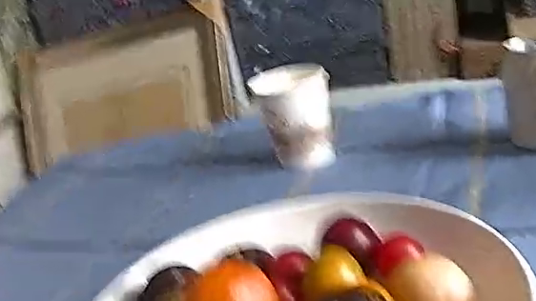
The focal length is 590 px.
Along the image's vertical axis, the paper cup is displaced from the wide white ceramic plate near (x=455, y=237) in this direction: up.
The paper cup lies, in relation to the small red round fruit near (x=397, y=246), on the left side of it in the image.
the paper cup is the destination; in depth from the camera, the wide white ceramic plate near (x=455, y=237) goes farther
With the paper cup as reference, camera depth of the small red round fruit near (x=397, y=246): closer.
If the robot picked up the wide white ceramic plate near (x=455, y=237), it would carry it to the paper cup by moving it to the left in the frame.
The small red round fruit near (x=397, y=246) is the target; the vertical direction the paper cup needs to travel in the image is down.
